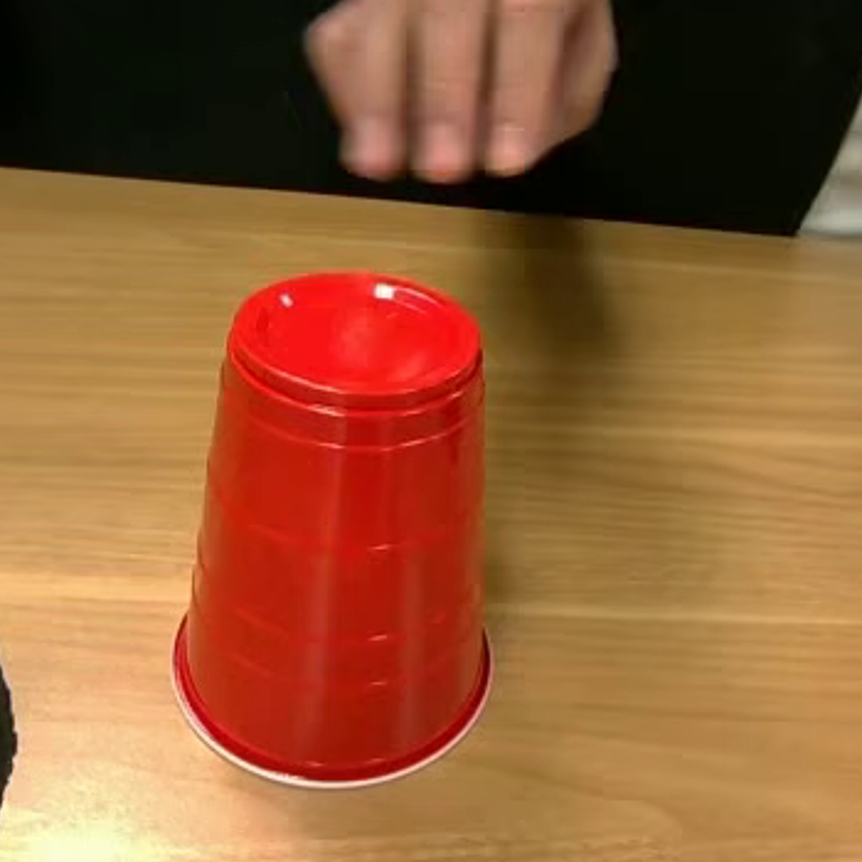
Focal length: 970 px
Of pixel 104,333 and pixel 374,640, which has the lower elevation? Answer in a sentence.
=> Pixel 104,333 is lower.
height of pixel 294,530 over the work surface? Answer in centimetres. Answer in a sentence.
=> Its height is 8cm.
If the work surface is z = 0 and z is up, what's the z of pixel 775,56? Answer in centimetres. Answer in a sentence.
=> Its height is 11cm.
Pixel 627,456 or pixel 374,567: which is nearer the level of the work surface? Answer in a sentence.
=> Pixel 627,456 is lower.
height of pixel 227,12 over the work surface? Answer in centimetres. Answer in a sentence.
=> It's 9cm up.
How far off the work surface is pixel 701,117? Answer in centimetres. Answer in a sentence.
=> It's 6cm up.
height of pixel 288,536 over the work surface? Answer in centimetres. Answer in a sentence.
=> Its height is 7cm.
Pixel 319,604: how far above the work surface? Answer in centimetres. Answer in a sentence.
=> Its height is 6cm.
